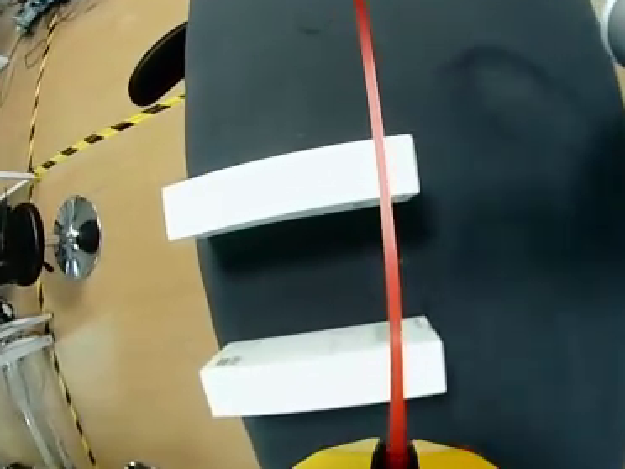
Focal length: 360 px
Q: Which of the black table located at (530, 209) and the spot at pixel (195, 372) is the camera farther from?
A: My answer is the spot at pixel (195, 372).
